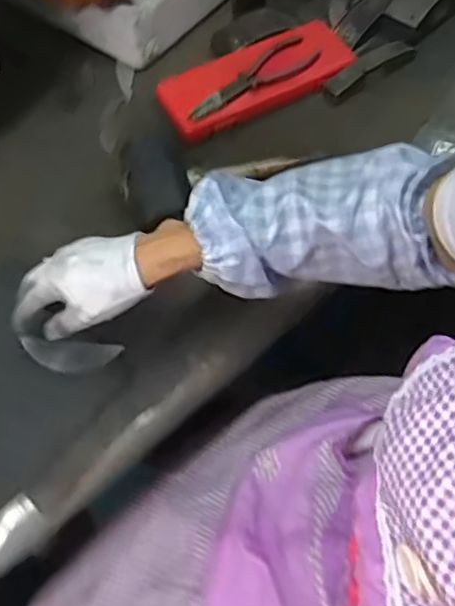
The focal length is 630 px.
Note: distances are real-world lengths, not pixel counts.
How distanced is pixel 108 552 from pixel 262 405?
21.7 centimetres

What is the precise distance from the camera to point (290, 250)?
19.97 inches

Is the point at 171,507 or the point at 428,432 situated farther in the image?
the point at 171,507

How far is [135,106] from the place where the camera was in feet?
2.484

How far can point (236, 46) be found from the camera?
0.814 m

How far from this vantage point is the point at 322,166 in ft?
1.764

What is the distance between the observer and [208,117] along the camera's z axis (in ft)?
2.480

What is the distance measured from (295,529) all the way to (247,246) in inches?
8.28

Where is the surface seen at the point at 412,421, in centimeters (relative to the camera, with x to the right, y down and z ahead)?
(8.4, 5.1, 31.2)

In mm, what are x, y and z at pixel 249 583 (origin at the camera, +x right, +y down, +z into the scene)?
(14, 197, 512)

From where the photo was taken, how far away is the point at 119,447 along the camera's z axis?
618mm

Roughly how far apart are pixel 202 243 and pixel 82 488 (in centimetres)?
25.9

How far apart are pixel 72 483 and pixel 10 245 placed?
26.5 cm

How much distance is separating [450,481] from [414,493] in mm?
19

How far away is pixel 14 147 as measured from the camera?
752mm

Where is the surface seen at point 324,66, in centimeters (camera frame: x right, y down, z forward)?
(12.9, -31.5, 79.7)

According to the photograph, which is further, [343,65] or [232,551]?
[343,65]

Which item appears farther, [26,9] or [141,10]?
[26,9]

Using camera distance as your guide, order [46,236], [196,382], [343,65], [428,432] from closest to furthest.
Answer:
1. [428,432]
2. [196,382]
3. [46,236]
4. [343,65]

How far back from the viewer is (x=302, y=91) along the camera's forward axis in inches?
30.98

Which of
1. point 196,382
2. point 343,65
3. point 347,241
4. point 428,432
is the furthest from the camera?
point 343,65

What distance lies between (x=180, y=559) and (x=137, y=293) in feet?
0.856

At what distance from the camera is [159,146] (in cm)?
71.9
